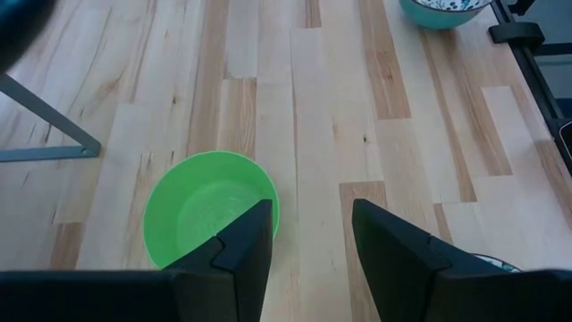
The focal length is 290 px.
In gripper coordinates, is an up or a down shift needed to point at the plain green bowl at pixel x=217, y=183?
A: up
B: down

B

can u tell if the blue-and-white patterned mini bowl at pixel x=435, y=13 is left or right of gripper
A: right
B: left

A

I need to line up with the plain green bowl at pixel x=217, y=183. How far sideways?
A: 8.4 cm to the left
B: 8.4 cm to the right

A

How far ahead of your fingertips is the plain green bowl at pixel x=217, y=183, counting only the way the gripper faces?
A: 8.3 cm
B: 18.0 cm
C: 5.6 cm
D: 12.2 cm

B

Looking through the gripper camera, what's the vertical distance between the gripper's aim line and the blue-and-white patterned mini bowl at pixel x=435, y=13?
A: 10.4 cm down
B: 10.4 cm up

B

